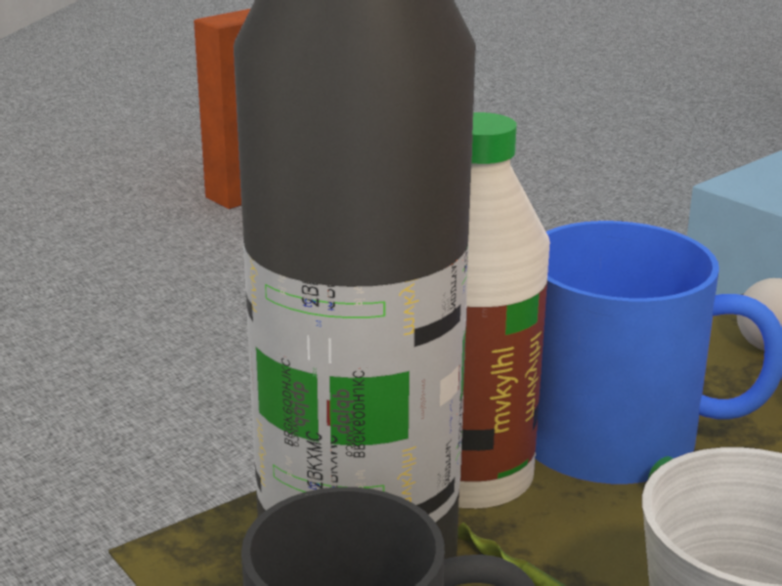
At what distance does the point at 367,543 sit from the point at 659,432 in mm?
185

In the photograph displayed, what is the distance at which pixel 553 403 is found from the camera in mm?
602

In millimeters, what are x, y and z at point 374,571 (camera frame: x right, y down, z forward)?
(-6, 108, 483)

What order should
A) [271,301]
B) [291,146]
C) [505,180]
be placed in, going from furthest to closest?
[505,180] > [271,301] > [291,146]

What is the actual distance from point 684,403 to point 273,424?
21.6 cm

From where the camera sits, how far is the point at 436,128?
17.07 inches

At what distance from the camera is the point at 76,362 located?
2420 millimetres

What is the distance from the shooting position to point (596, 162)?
342.1 centimetres

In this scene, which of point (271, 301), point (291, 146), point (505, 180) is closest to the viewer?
point (291, 146)

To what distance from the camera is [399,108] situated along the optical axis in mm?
422

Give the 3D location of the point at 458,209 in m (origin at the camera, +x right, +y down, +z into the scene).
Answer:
(0.025, -0.031, 0.460)

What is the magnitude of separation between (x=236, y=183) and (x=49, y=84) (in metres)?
1.25

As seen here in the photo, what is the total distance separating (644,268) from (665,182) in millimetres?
2727

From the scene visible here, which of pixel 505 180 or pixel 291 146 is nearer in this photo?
pixel 291 146

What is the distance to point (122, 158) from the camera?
3427 millimetres

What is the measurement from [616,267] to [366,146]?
0.26m

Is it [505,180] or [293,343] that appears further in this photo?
[505,180]

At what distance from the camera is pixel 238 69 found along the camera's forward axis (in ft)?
1.45

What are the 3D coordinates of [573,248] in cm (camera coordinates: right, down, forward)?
(9.4, -2.3, 64.3)

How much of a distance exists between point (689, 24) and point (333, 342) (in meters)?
4.58

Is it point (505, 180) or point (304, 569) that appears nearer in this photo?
point (304, 569)

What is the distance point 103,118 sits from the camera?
12.238 feet

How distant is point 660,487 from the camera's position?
0.48 m
